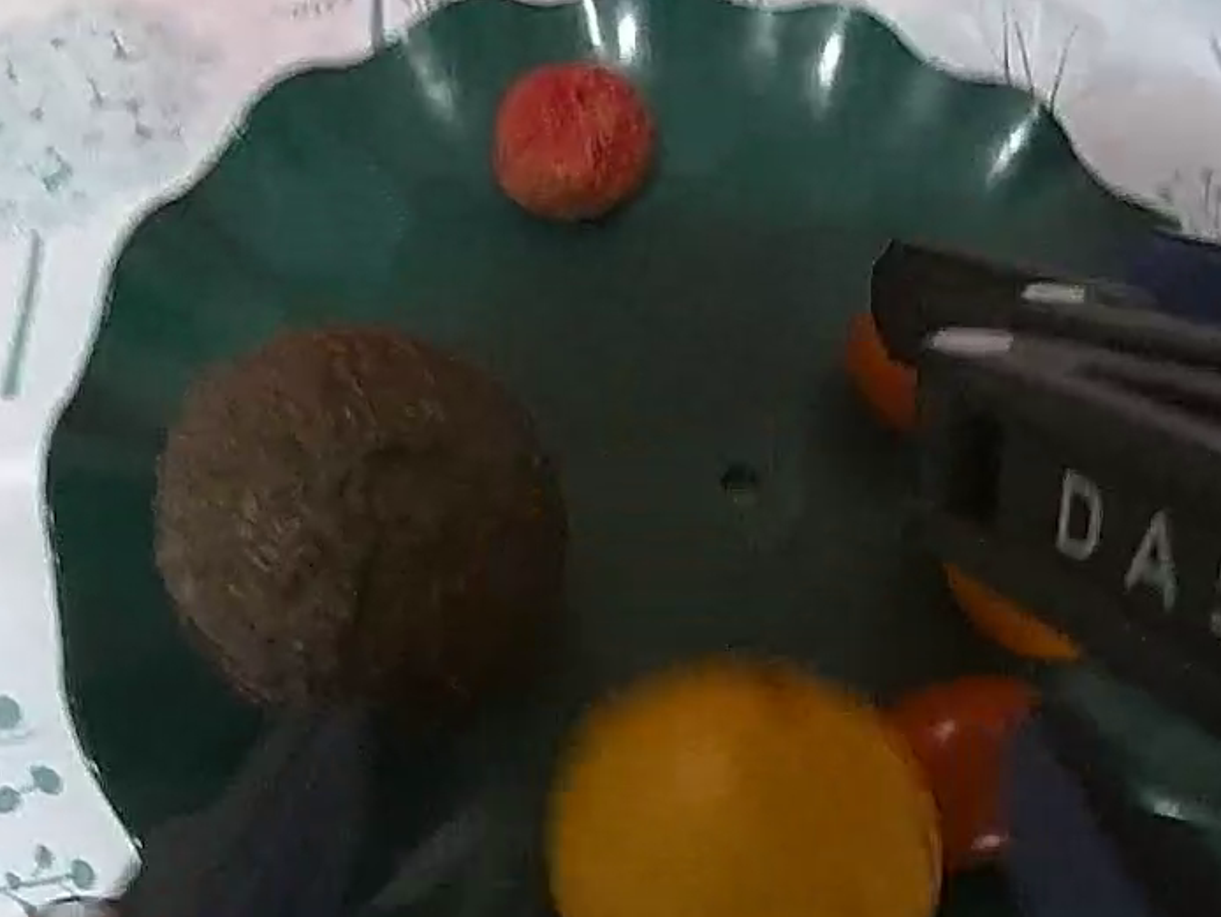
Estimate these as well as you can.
If crop_x is updated from the red lychee's center x to the brown avocado's center x, does the crop move toward the right or left?
Answer:
left
Does nudging the red lychee on its right side, as the camera sees it, move it closer or farther, relative to the brown avocado?
Answer:
closer
Suppose you skip the red lychee except when it is farther from the camera than the yellow-orange fruit at (x=741, y=856). Do you skip the red lychee?
Answer:
no
Reading the image line by line, starting at the top like a page of text, which of the red lychee or the red tomato at (x=961, y=755) comes later?
Answer:
the red tomato
If this photo were flipped upside down, would the red tomato at (x=961, y=755) appear below the red lychee?
Answer:
no
